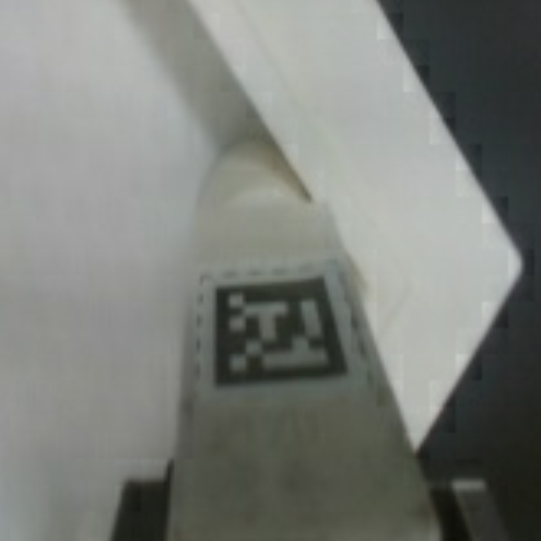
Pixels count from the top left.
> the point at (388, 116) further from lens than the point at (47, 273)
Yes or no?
No.
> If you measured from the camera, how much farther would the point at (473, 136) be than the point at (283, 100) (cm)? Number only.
3.4
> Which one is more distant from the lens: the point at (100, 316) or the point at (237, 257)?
point at (100, 316)
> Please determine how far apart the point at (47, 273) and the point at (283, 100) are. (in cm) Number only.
7.6
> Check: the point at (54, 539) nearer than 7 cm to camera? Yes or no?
No.
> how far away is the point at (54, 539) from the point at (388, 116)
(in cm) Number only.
12.4
